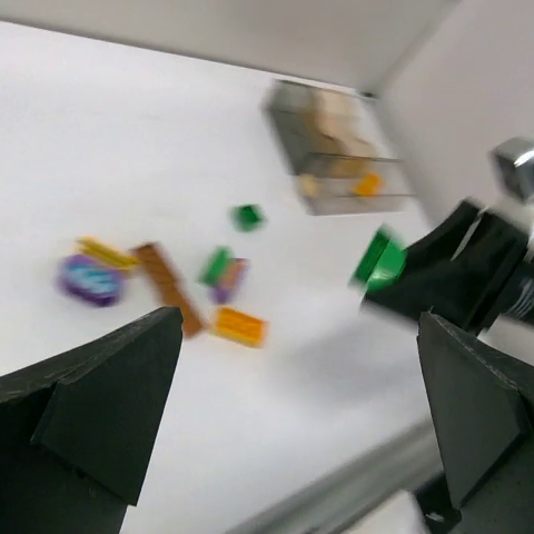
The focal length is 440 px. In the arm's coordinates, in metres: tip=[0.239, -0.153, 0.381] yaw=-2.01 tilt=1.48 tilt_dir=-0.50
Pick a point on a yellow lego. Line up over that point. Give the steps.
Yellow lego: pixel (244, 328)
Spot straight below the gripper: (98, 467)
Error right in the image ~ 0.124 m
Error up in the image ~ 0.170 m
Image right, in the arm's axes = (cos(yaw), sin(yaw)) = (cos(-2.01), sin(-2.01)) = (-0.425, -0.905)
Image up, in the arm's axes = (-sin(yaw), cos(yaw)) = (0.905, -0.425)
Move = error right * image right + error up * image up = 0.124 * (-0.425, -0.905) + 0.170 * (0.905, -0.425) = (0.101, -0.184) m
Goal = tip + move = (0.239, -0.153) + (0.101, -0.184) = (0.340, -0.337) m
Distance to move = sqrt(0.101**2 + (-0.184)**2) = 0.210 m
Lined up before moving (within 0.02 m)? 0.210 >= 0.02, so no
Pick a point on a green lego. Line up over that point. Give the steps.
Green lego: pixel (379, 267)
Spot straight below the gripper: (98, 467)
Error right in the image ~ 0.134 m
Error up in the image ~ 0.127 m
Image right, in the arm's axes = (cos(yaw), sin(yaw)) = (cos(-2.01), sin(-2.01)) = (-0.425, -0.905)
Image up, in the arm's axes = (-sin(yaw), cos(yaw)) = (0.905, -0.425)
Move = error right * image right + error up * image up = 0.134 * (-0.425, -0.905) + 0.127 * (0.905, -0.425) = (0.058, -0.175) m
Goal = tip + move = (0.239, -0.153) + (0.058, -0.175) = (0.297, -0.328) m
Distance to move = sqrt(0.058**2 + (-0.175)**2) = 0.184 m
Lined up before moving (within 0.02 m)? 0.184 >= 0.02, so no
